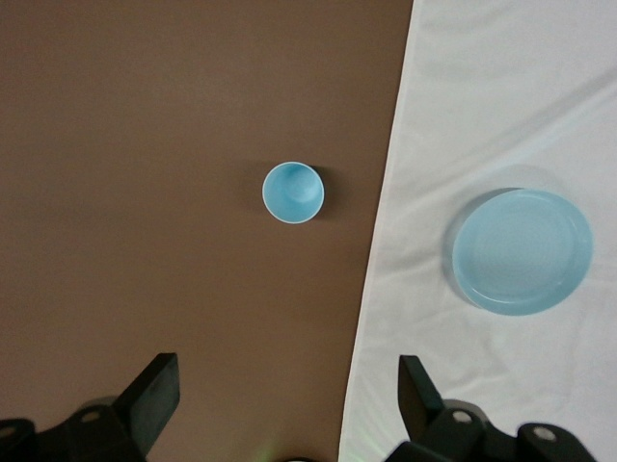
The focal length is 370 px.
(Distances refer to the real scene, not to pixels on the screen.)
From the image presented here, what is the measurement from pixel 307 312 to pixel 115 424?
1.601ft

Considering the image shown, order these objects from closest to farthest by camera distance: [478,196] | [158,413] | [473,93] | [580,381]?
[158,413], [473,93], [478,196], [580,381]

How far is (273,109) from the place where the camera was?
1.675ft

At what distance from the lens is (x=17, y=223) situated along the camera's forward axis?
1.944ft

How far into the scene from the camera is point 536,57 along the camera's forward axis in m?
0.460

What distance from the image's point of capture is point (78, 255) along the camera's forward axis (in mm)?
596

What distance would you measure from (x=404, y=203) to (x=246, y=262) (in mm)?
250

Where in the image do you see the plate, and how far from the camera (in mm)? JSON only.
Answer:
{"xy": [521, 250], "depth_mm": 517}

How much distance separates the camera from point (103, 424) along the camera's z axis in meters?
0.101

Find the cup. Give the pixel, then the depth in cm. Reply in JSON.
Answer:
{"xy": [294, 192], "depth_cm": 52.6}

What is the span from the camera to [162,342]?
2.043 feet

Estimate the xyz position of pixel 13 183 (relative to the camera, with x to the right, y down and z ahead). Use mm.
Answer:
(-464, -81, 576)

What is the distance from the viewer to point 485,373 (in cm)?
57.6

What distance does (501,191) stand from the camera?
1.655 feet

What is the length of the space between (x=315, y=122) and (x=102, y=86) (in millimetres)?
308

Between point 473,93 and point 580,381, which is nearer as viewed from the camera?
point 473,93

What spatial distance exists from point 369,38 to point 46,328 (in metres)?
0.693

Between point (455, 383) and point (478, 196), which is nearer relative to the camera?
point (478, 196)

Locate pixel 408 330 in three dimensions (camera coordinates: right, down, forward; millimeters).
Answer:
(148, 146, 571)
